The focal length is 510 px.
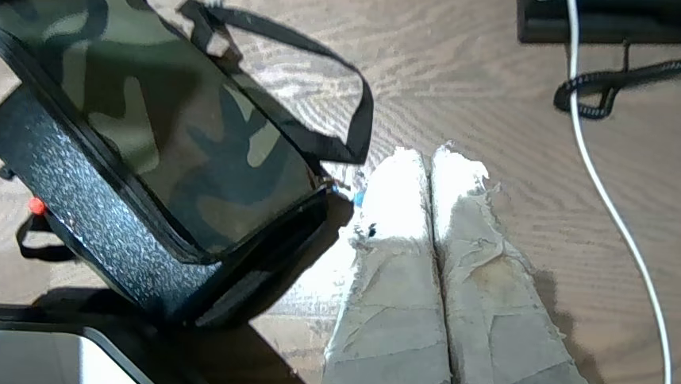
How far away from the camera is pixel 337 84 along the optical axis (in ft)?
2.098

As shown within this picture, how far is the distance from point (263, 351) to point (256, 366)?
0.064 feet

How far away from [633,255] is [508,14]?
327 mm

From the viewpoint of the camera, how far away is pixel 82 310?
51.6 cm

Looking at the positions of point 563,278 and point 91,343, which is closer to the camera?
point 91,343

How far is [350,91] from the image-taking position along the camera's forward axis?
2.088ft

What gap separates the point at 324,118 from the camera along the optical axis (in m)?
0.638

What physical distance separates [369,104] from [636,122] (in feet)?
1.061

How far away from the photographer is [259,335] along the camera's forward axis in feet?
2.031

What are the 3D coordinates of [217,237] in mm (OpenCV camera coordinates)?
(-98, 37, 426)

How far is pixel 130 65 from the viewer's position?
0.492 meters

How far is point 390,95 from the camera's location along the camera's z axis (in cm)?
63.0

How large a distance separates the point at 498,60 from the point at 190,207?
405 mm

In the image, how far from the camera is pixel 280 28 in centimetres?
64.9

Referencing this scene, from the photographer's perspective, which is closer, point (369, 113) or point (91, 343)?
point (91, 343)

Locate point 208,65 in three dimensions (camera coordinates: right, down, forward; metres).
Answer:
(-0.130, -0.126, 0.527)

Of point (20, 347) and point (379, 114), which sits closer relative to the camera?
point (20, 347)

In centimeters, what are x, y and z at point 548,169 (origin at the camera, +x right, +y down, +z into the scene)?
(25.1, -2.7, 59.8)

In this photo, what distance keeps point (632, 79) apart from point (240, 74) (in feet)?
1.545

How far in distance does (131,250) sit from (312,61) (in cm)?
30.9

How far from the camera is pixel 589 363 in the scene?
1.883 feet
